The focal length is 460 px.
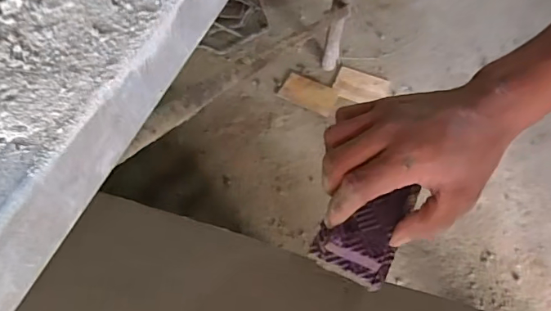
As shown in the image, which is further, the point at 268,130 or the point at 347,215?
the point at 268,130

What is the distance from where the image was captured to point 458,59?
1423 mm

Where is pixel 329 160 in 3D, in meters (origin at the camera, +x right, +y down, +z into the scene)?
(0.039, 0.004, 0.332)

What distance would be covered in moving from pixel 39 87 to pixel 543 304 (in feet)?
3.99

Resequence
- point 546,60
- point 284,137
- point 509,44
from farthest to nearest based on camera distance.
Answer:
point 509,44, point 284,137, point 546,60

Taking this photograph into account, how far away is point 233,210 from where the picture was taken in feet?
3.77

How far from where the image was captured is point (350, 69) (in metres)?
1.39

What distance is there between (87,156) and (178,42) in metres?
0.06

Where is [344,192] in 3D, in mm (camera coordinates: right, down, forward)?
(49, 26, 322)

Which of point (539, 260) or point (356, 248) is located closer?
point (356, 248)

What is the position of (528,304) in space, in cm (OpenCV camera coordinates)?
(58.9, 34.8, 106.0)

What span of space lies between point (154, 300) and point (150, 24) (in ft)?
0.80

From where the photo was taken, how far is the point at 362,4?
1.54 metres

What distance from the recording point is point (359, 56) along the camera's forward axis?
1.42 metres

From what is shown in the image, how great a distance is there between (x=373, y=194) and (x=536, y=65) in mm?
147

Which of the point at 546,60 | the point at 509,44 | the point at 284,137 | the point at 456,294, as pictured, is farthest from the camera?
the point at 509,44

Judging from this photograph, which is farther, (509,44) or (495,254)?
(509,44)

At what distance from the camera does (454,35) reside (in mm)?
1478

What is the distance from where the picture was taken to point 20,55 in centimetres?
14.5

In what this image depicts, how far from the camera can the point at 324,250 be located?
34.5 centimetres

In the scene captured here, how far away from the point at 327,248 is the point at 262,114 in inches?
38.21

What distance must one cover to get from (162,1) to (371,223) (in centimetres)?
23.8

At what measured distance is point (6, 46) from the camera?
0.480ft
